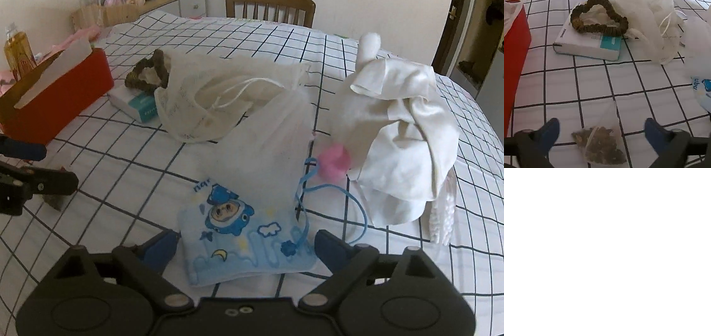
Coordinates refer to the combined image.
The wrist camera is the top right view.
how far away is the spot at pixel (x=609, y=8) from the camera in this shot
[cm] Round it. Somewhere near 23 centimeters.
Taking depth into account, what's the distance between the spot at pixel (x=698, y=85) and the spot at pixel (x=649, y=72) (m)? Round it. 0.07 meters
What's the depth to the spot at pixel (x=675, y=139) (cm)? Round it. 9 centimeters from the camera.
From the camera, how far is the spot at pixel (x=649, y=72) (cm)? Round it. Estimated at 24 centimeters.
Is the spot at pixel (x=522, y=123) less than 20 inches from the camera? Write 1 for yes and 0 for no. 1
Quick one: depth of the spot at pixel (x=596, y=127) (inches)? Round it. Approximately 7 inches.
